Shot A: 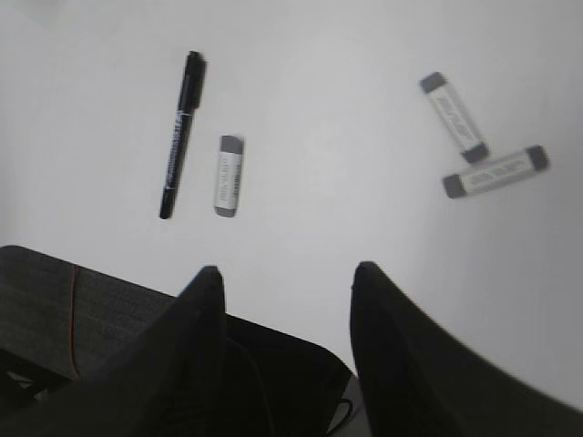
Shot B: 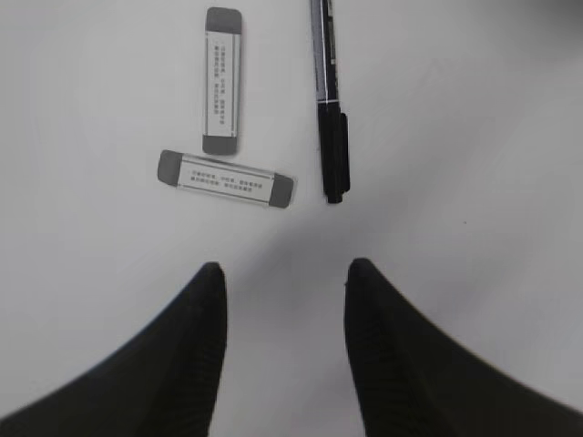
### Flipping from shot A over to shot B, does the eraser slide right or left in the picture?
Left

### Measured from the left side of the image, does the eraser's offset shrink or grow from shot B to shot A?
Grow

